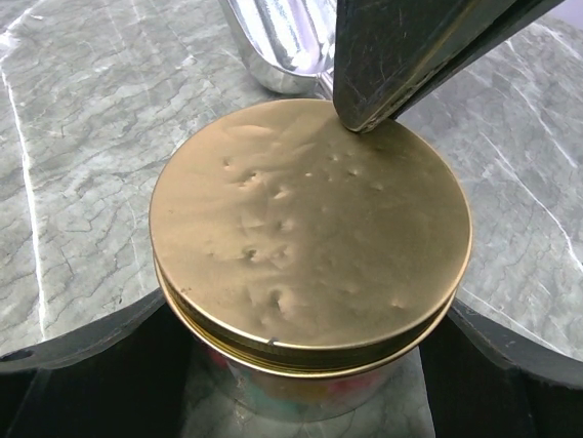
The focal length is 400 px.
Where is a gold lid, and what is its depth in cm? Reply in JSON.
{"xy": [308, 235], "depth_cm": 9.5}
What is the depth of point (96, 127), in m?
0.201
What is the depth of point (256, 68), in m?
0.212
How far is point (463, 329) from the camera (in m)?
0.099
